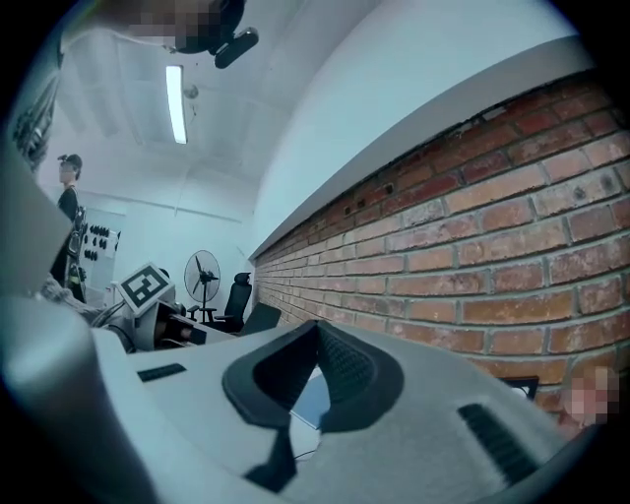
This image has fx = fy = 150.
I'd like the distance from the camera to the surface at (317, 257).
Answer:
73.9cm
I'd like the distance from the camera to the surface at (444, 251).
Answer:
26.5cm
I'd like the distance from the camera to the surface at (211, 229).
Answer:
235.8cm
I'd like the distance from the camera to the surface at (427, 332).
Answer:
25.9cm
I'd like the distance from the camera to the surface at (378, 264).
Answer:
42.1cm
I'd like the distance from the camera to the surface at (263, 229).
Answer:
143.4cm
